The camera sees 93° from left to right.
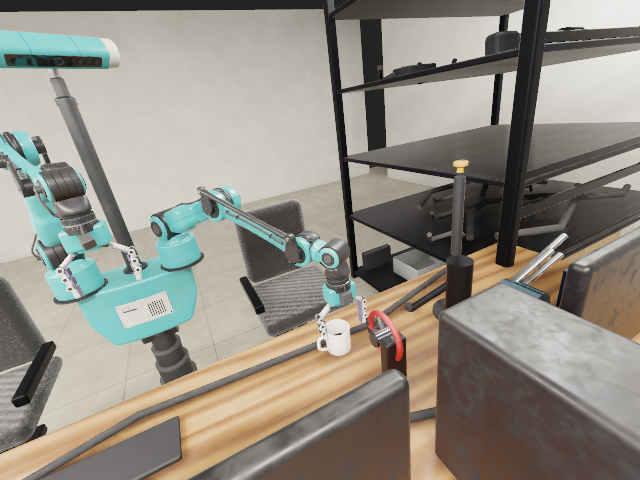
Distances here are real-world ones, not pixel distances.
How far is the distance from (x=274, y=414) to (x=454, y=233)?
2.675ft

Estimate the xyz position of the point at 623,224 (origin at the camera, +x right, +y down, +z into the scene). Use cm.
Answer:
(186.1, -9.5, 186.4)

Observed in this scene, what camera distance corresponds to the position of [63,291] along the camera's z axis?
1.05 m

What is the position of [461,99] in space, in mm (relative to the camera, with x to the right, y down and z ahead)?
(2076, -2062, 4461)

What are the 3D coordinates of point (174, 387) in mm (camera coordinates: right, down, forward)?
(-488, 495, 1020)

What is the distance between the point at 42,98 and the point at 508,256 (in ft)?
19.77

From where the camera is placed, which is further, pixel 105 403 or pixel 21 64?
pixel 105 403

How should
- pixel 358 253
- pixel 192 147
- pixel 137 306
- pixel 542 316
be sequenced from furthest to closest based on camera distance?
pixel 192 147 > pixel 358 253 > pixel 137 306 > pixel 542 316

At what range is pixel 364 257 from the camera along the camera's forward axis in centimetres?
282.6

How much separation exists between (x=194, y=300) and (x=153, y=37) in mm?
5193

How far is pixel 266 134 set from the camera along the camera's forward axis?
5.86 metres

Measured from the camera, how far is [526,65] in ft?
3.63

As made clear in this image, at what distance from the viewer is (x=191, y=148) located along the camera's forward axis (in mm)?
5367

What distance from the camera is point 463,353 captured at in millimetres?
530

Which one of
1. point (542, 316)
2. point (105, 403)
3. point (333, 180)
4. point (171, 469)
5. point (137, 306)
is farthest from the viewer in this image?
point (333, 180)

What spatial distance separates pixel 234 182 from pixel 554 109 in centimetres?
496.2

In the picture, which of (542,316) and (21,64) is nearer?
(542,316)

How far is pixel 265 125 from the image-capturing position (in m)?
5.80

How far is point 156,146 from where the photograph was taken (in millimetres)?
5125

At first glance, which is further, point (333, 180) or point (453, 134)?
point (333, 180)

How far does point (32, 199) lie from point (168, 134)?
15.910ft

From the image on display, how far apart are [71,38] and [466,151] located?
2073mm

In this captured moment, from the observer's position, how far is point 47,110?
14.425 ft
